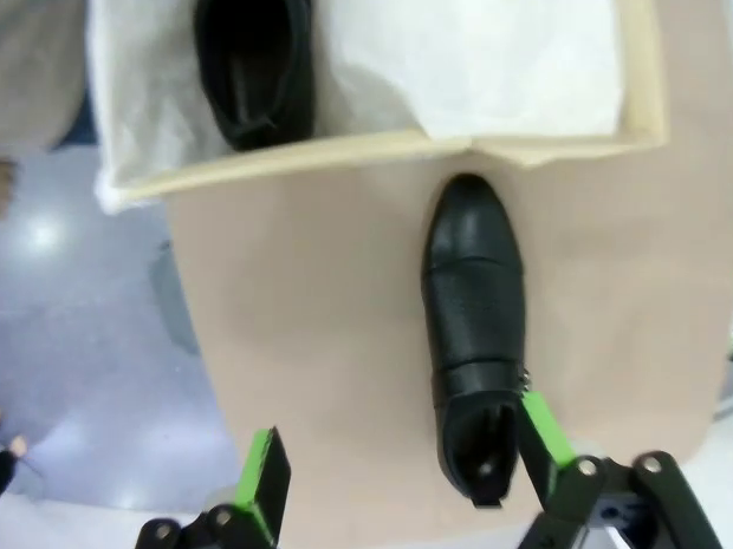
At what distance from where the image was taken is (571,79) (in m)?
0.252

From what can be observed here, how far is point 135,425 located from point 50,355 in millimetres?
462

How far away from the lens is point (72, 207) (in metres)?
1.223

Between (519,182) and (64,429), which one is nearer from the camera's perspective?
(519,182)

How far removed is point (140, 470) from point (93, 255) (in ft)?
3.152

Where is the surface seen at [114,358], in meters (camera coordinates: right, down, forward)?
(-0.938, 0.306, 1.386)

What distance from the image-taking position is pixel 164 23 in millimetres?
245

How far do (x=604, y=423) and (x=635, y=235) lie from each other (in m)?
0.215

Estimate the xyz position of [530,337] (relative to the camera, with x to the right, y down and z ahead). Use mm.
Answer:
(154, 59, 383)

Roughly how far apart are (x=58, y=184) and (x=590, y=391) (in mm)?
1592

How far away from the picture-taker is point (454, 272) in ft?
1.045

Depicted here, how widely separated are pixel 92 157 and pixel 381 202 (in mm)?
1274

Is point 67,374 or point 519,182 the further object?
point 67,374

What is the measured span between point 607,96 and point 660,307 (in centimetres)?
24.3

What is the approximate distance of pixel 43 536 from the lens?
1772 mm

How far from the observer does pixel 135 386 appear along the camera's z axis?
1.419m

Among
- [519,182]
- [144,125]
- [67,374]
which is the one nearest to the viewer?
[144,125]

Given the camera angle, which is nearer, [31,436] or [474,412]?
[474,412]

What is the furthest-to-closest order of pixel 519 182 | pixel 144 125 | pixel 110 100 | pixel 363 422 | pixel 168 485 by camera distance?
1. pixel 168 485
2. pixel 363 422
3. pixel 519 182
4. pixel 144 125
5. pixel 110 100

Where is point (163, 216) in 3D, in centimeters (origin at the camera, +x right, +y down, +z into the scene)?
(-63.1, -18.3, 123.0)

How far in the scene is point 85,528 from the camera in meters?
1.713

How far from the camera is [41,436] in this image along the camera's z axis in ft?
5.013

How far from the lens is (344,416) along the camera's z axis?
1.312 ft
